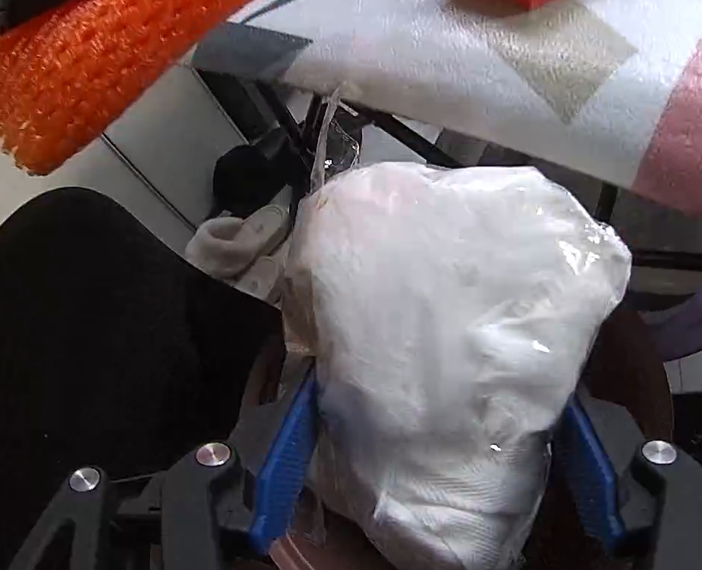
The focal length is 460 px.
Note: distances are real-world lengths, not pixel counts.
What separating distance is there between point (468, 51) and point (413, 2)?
0.179 feet

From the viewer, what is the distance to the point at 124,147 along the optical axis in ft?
2.378

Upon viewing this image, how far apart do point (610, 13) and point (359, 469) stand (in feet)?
0.557

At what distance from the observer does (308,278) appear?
0.118m

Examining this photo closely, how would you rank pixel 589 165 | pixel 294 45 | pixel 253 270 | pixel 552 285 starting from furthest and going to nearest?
pixel 253 270, pixel 294 45, pixel 589 165, pixel 552 285

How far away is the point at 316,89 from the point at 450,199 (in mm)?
112

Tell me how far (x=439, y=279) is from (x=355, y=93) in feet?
0.344

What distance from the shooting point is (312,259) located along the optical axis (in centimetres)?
11.6

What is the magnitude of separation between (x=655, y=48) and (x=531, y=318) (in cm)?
10.1

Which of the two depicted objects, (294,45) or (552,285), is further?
(294,45)

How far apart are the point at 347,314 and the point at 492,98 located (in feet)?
0.273

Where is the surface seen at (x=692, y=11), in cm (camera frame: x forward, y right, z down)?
(11.0, 12.0, -10.0)

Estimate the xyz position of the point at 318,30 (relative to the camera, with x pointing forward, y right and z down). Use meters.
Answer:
(0.192, -0.019, -0.118)

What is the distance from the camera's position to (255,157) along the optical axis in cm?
89.1

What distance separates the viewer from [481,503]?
3.73 inches

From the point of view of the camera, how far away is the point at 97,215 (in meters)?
0.263

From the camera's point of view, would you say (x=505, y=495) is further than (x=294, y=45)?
No

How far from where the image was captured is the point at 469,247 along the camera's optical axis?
0.097 meters

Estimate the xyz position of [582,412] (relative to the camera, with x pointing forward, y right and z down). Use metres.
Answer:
(0.088, 0.049, 0.029)

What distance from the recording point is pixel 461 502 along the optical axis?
0.312 feet

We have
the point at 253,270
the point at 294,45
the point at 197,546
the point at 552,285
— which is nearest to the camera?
the point at 197,546

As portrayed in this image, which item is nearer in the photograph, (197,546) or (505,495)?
(197,546)

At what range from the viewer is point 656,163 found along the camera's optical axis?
0.329ft
